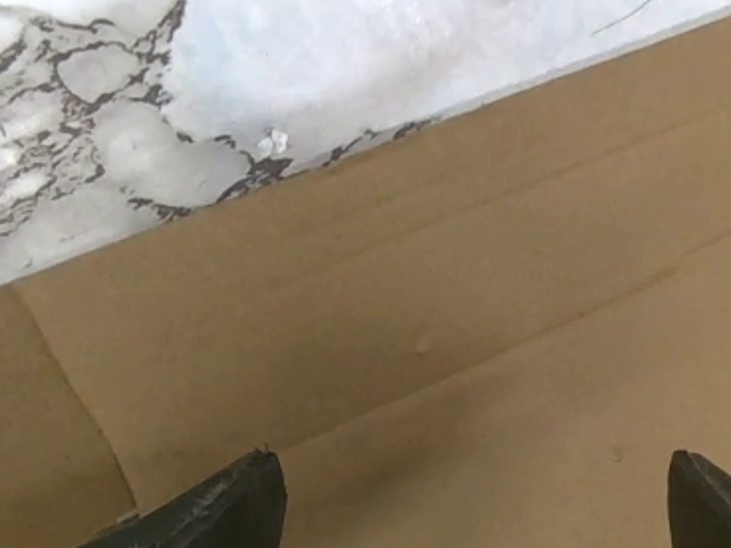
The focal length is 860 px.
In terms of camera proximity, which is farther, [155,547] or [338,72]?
[338,72]

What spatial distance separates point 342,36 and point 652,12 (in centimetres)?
6.3

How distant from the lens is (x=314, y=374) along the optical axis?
173mm

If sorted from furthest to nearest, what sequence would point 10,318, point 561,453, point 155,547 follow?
point 561,453 → point 10,318 → point 155,547

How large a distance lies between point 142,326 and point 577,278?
0.086 meters

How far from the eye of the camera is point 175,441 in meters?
0.170

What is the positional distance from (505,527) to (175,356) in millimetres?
79

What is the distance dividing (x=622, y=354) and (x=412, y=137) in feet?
0.215

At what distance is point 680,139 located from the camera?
6.99 inches

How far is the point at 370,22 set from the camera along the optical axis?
164 mm

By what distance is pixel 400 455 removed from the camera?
0.178 m

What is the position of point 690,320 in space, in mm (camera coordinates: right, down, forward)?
(73, 10, 185)

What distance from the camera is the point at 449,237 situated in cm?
17.3

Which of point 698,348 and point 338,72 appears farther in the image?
point 698,348

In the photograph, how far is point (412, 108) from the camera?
0.551 feet

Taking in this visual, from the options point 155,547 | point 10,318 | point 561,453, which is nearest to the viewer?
point 155,547

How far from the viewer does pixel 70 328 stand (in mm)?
164

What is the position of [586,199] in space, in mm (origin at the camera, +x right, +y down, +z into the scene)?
(46, -16, 176)

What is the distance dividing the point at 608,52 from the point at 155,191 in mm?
91

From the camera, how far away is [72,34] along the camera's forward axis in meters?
0.157

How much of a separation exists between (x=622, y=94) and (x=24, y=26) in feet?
0.356

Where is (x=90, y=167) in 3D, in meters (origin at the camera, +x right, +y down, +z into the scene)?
(-0.046, -0.018, 0.161)

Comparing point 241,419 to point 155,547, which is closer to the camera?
point 155,547
